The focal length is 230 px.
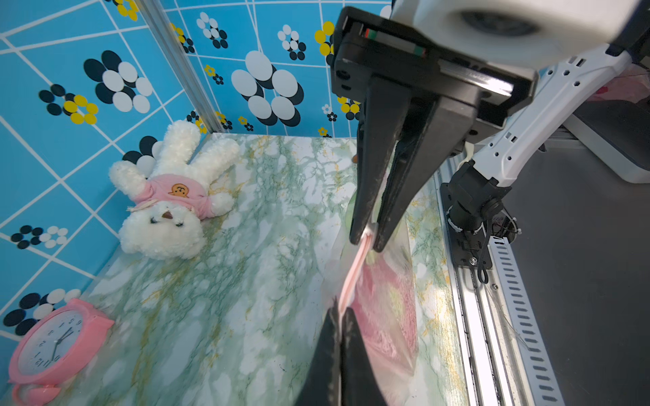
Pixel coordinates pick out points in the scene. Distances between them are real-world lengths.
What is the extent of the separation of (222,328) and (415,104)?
460 millimetres

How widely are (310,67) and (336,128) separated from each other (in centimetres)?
19.9

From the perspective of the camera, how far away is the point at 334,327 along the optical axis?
0.261ft

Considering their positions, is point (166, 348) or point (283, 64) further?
point (283, 64)

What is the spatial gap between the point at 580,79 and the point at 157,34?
0.858 m

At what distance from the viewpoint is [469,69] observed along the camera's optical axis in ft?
0.364

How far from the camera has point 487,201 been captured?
1.251 ft

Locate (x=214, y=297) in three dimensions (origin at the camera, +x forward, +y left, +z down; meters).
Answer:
(0.436, 0.232, 0.191)

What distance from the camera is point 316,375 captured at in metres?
0.062

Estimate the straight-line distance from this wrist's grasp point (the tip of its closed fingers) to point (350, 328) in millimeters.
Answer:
17

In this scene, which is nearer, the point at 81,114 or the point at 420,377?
the point at 420,377

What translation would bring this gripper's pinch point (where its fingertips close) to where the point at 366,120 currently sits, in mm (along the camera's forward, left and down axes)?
(21, -15, -84)

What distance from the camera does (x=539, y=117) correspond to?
12.49 inches

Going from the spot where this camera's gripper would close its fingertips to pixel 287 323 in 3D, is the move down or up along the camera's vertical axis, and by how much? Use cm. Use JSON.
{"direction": "down", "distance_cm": 17.0}

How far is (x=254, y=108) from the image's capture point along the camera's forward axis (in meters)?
0.748

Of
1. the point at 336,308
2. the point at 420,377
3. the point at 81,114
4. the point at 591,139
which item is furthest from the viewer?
the point at 591,139

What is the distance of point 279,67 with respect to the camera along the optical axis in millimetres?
640

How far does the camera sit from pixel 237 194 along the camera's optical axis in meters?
0.595

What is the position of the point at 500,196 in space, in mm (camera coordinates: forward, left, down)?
(391, -283, 9)

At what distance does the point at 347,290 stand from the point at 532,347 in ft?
1.478

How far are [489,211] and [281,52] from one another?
0.603 metres

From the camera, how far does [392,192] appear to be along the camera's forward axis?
0.123 metres

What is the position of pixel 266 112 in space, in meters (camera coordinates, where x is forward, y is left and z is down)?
(0.754, 0.228, -0.246)

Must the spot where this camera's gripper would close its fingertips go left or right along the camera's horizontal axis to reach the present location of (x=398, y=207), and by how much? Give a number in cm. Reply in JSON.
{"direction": "right", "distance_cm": 3.3}

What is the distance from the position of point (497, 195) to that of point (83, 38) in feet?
2.710

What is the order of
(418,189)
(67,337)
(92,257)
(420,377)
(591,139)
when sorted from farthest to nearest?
(591,139) > (92,257) > (67,337) > (420,377) > (418,189)

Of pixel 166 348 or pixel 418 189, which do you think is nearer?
pixel 418 189
